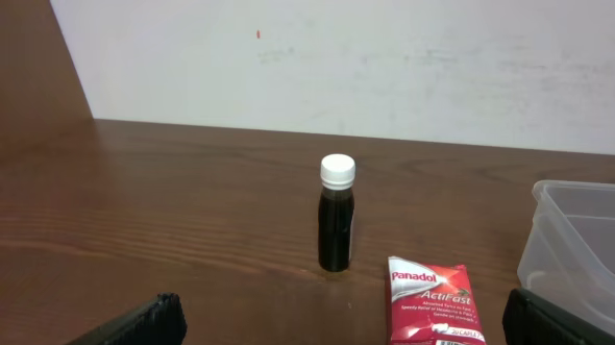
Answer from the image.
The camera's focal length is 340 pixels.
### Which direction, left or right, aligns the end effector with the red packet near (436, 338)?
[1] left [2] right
[2]

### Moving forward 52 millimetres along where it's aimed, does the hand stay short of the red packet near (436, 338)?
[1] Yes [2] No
[1]

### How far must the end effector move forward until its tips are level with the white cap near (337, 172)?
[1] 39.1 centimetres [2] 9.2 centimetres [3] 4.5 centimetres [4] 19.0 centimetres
[4]

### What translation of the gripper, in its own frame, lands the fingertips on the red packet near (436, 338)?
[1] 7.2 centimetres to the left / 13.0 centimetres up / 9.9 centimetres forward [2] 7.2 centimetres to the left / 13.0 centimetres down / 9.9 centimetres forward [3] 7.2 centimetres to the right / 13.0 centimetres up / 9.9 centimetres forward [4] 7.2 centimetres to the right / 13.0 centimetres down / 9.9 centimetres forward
[4]

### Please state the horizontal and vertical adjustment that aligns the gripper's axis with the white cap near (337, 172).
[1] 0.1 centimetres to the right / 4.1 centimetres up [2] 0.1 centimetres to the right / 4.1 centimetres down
[2]

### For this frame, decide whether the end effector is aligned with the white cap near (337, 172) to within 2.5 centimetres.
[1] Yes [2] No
[2]

